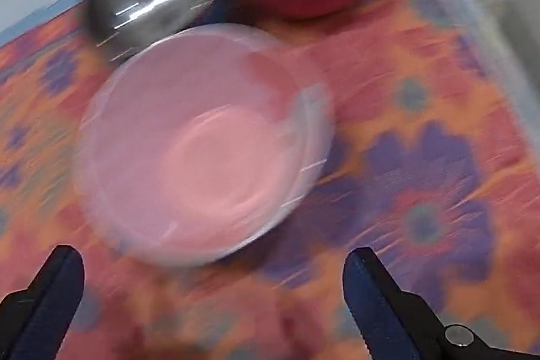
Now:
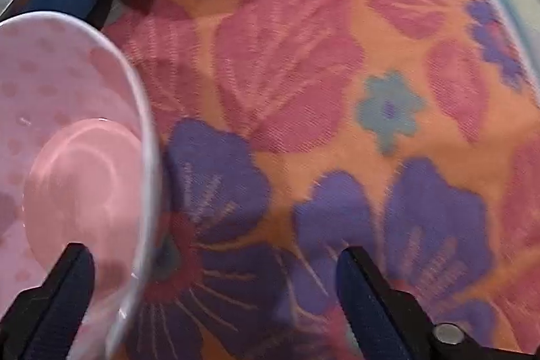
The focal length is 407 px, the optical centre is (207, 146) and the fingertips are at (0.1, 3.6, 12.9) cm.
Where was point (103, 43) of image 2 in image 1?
[258, 50]
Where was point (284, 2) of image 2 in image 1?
[345, 40]
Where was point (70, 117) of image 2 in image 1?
[205, 108]
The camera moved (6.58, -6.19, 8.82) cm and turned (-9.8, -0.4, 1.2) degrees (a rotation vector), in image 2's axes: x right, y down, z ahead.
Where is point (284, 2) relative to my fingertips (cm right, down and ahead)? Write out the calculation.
Same point in image 1: (345, 40)
Lens distortion: too large to triangulate
Depth by eye ≈ 16.9 cm
Right of the camera ≈ 3.4 cm
Down from the camera ≈ -6.3 cm
From the fingertips = (right, down, depth) - fingertips = (3.4, -6.3, 16.9) - (0.1, 3.6, 12.9) = (3.3, -9.9, 4.0) cm
If I closed now, would that point be between the fingertips? no
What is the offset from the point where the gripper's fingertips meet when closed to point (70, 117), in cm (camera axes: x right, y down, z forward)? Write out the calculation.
Same point in image 1: (205, 108)
Lens distortion: small
Without the rotation = (205, 108) rotated by (9.8, 0.4, -1.2) degrees = (206, 36)
Parallax in x = 206 - 70 = 136 px
Pixels from centre = 206 - 207 = -1 px
Depth = (focal length * move right - pixels from centre * move ahead) / parallax = (407 * 6.58 - (-1) * 8.82) / 136 = (2678.06 - (-8.82)) / 136 = 2686.88 / 136 = 19.8 cm
Right of the camera ≈ -7.0 cm
Down from the camera ≈ -1.5 cm
From the fingertips = (right, down, depth) - fingertips = (-7.0, -1.5, 19.8) - (0.1, 3.6, 12.9) = (-7.1, -5.1, 6.9) cm
If I closed now, would that point be between the fingertips? no
